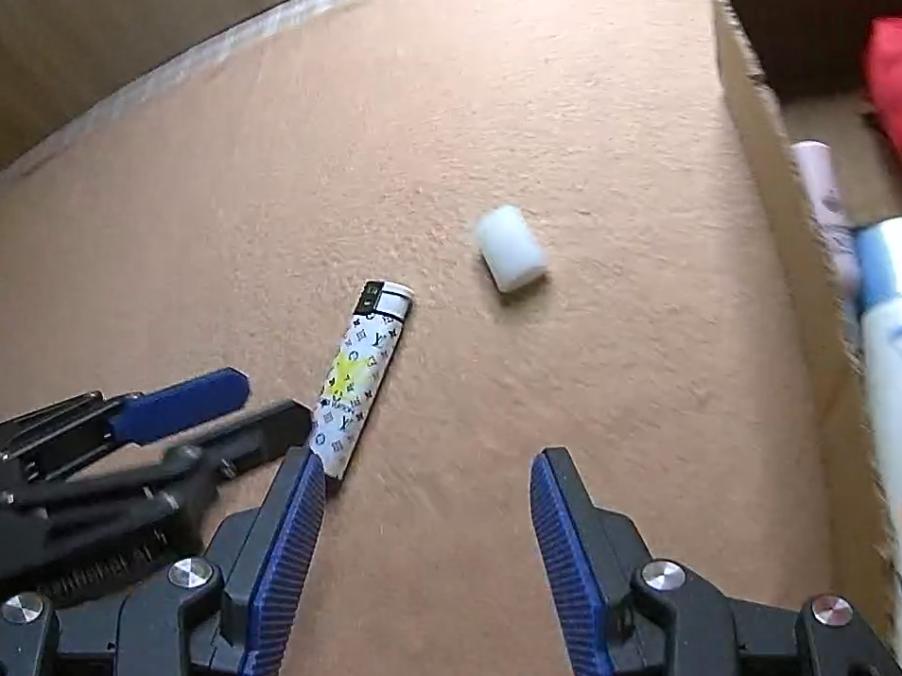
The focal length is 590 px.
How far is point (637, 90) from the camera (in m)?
0.242
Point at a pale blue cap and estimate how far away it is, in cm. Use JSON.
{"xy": [898, 262], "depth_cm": 13.7}
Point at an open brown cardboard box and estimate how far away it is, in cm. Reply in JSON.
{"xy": [781, 149], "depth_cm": 13.8}
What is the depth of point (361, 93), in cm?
32.2
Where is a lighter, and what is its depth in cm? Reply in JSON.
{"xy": [360, 376], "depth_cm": 23.0}
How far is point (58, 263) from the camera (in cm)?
41.4
